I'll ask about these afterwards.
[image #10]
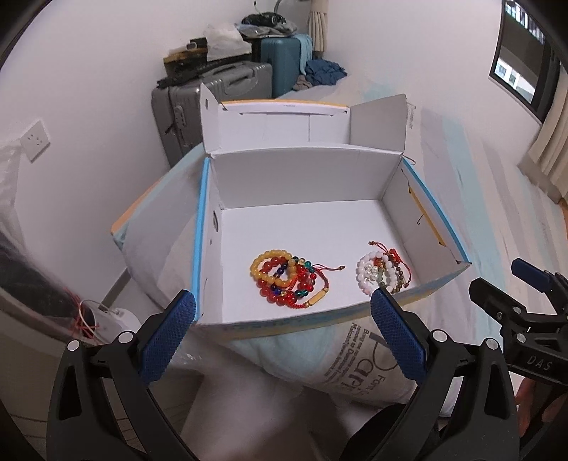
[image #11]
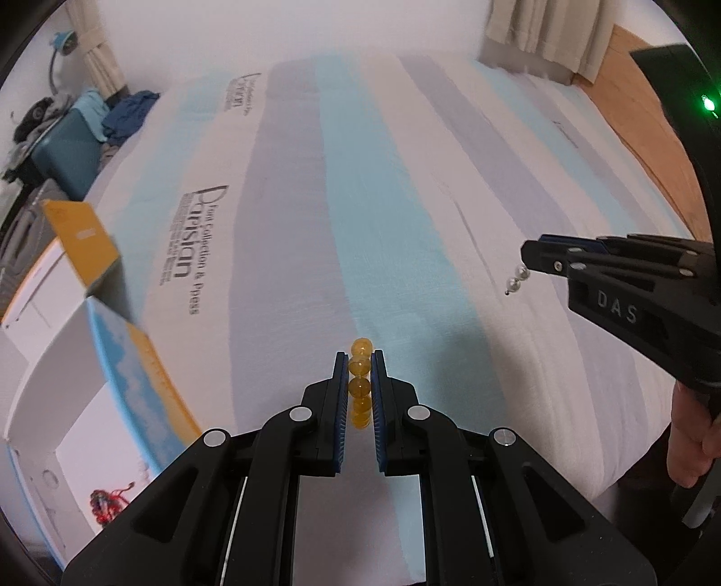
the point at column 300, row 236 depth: 370 mm
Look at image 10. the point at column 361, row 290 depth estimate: 309 mm
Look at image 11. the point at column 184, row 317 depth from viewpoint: 307 mm
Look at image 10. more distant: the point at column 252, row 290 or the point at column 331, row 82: the point at column 331, row 82
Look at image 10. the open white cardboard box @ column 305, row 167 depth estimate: 338 mm
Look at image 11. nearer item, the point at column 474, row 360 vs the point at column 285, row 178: the point at column 474, row 360
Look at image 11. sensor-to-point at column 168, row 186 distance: 444 mm
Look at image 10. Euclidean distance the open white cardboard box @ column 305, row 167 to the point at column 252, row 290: 207 mm
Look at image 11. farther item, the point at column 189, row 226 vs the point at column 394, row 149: the point at column 394, row 149
